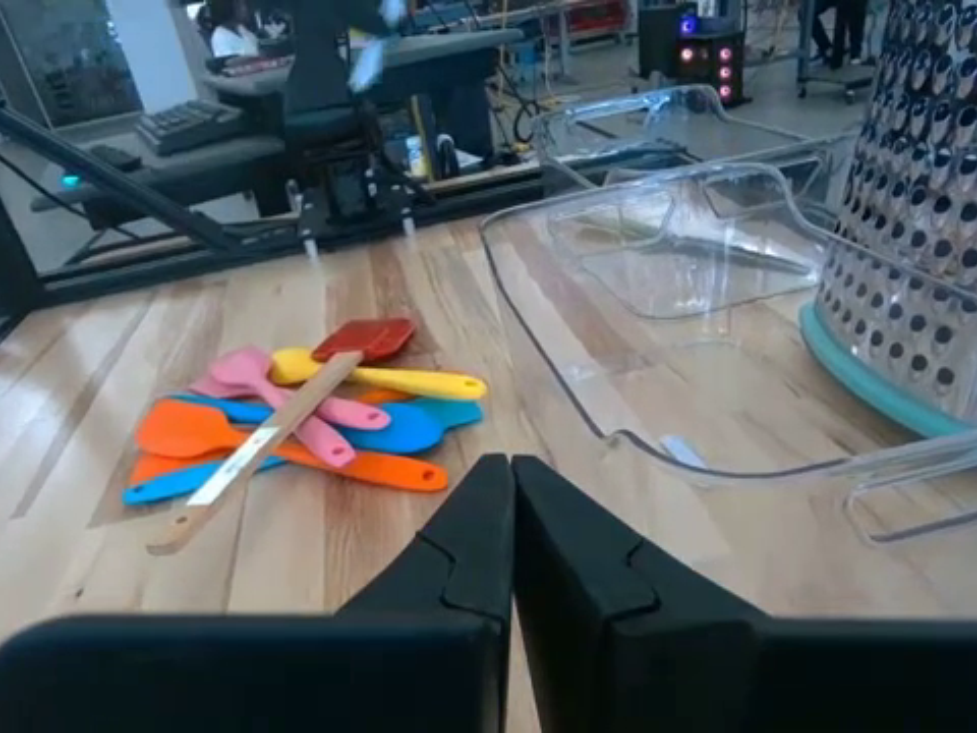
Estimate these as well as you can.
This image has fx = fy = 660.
Is the pale wooden handle at pixel column 255, row 453 still farther away than 10 cm along the line the tool tip is pointing?
(A) No
(B) Yes

(B)

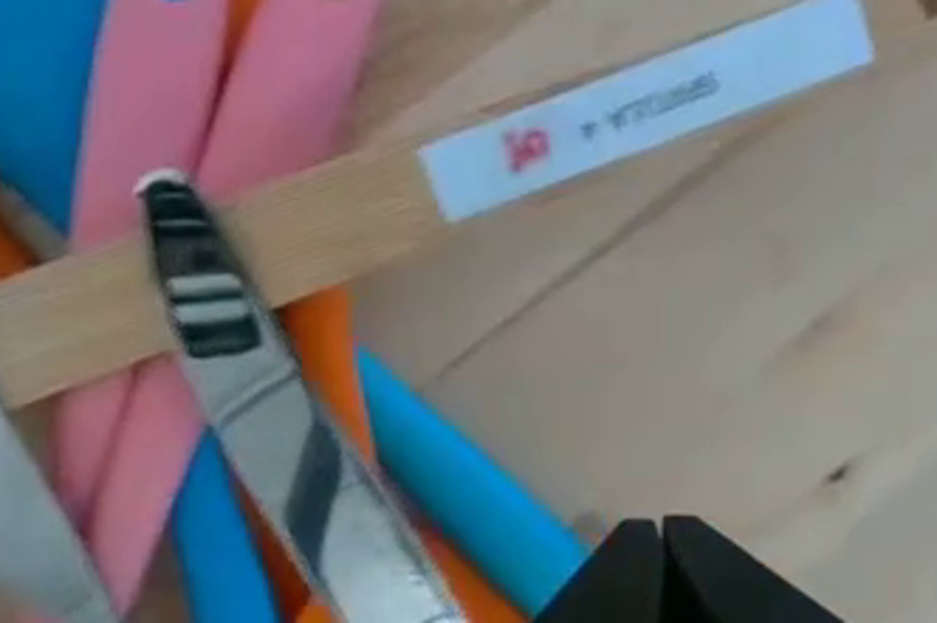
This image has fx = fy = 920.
Is the wooden stick at pixel column 244, row 232 still farther away than 9.5 cm along the line the tool tip is pointing?
(A) No
(B) Yes

(A)

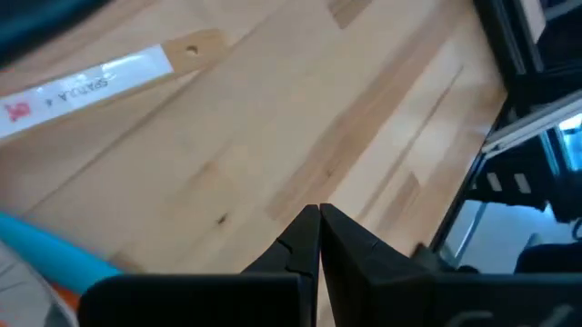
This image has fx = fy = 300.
Is the labelled wooden handle at pixel column 100, row 81 still farther away than 4 cm along the line the tool tip is pointing?
(A) Yes
(B) No

(B)

